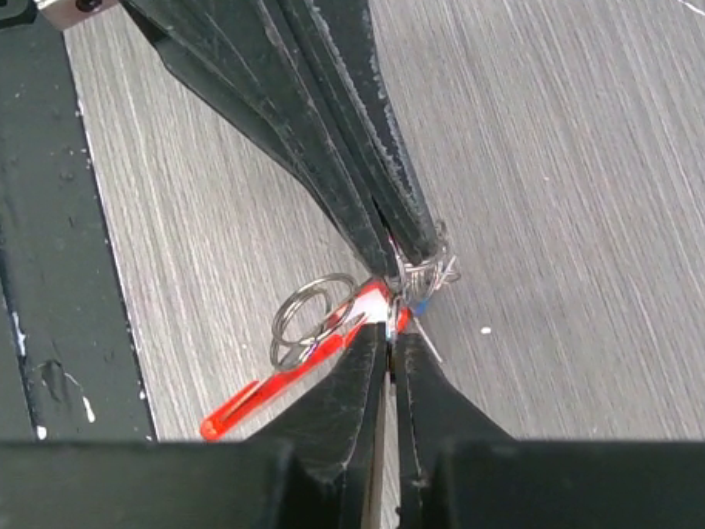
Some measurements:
Input: distance from camera to point (175, 74)? Answer in meters. Reply in plain English.
Output: The z-distance from the camera to point (175, 74) is 0.15 metres.
Input: distance from camera to point (687, 344)? Answer in meters. Reply in plain English.
Output: The z-distance from the camera to point (687, 344) is 0.33 metres.
Input: distance from camera to point (605, 205)? Answer in meters. Reply in plain English.
Output: The z-distance from the camera to point (605, 205) is 0.34 metres.
